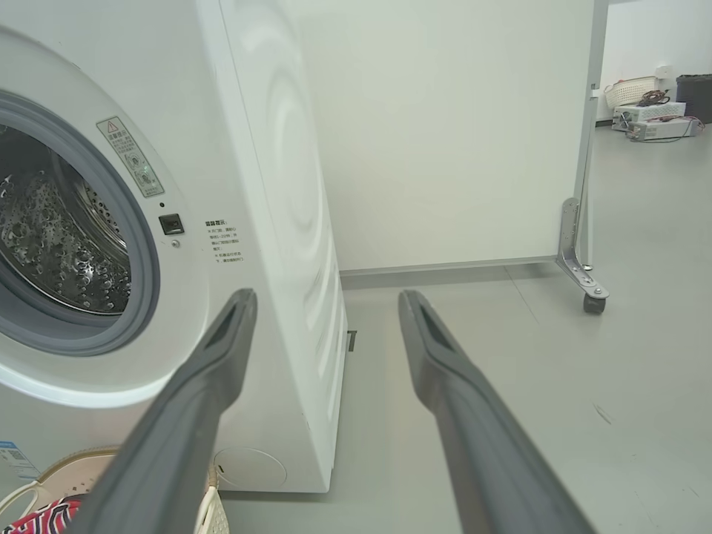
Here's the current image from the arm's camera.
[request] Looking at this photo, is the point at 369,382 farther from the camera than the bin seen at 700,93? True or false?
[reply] False
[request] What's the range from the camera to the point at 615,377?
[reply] About 687 mm
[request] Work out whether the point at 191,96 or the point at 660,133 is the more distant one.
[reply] The point at 660,133
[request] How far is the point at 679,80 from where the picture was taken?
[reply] About 2071 mm
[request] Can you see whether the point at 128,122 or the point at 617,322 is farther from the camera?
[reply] The point at 617,322
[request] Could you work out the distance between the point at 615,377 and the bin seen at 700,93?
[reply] About 2238 mm
